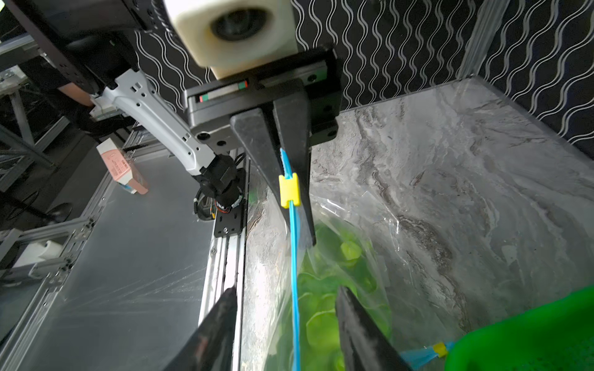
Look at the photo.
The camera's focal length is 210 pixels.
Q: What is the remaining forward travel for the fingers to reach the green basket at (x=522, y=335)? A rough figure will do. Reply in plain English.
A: Still 8 cm.
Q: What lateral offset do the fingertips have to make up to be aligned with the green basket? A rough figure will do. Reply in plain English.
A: Roughly 27 cm right.
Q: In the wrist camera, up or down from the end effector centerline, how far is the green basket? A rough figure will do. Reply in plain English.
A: That's 17 cm down, gripper frame.
